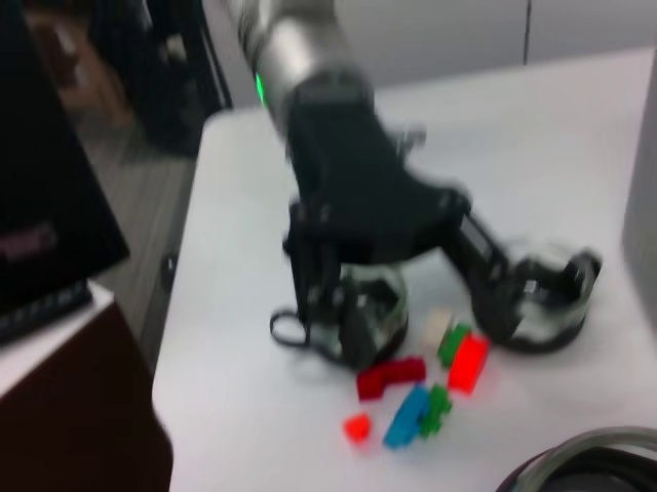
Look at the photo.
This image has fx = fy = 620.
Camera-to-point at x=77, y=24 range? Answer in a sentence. I'd estimate 204.5 cm.
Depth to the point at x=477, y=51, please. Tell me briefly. About 81.6 cm from the camera.
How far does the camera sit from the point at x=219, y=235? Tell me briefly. Estimated at 56.4 cm.
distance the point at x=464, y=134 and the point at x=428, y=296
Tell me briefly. Straight line: 22.0 cm.
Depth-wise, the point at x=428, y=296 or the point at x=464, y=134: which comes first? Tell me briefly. Going with the point at x=428, y=296.
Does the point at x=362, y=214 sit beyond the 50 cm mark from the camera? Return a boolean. False
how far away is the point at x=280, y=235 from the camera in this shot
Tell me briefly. 55.2 cm.
